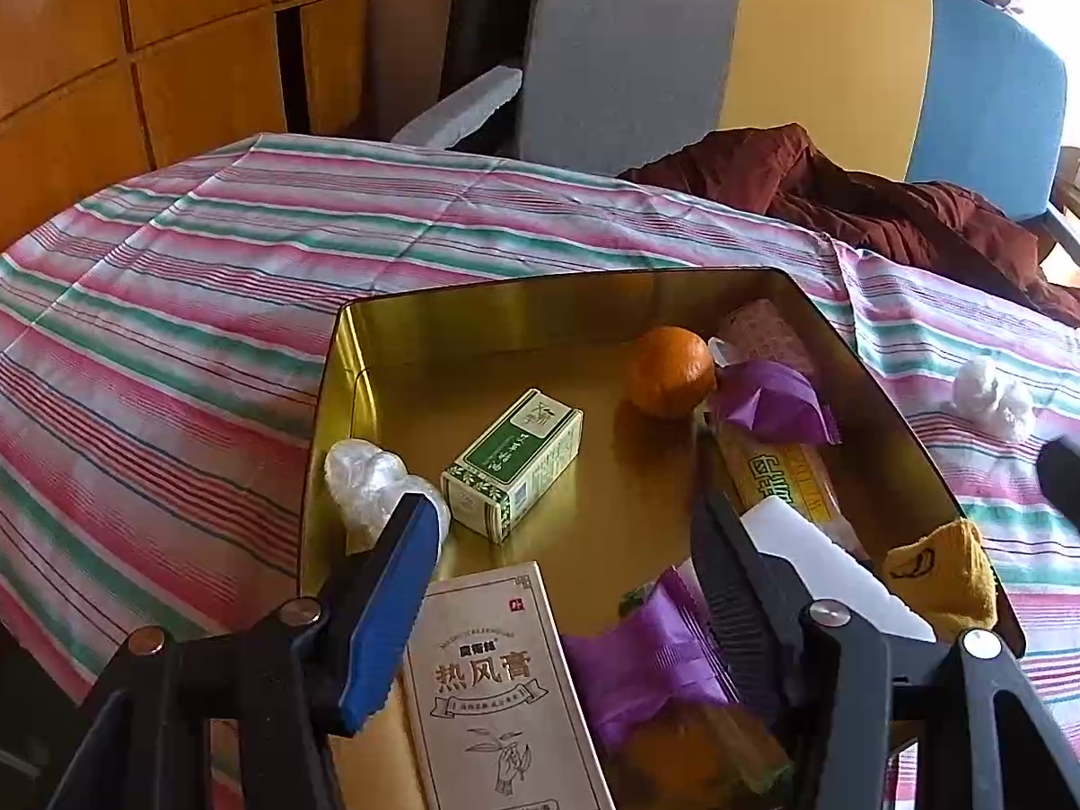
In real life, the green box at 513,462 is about 3.0 in long.
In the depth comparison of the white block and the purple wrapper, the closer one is the white block.
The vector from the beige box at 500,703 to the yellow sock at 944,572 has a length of 6.9 in.
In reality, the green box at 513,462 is 1.6 in wide.
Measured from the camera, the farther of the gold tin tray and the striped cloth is the striped cloth.
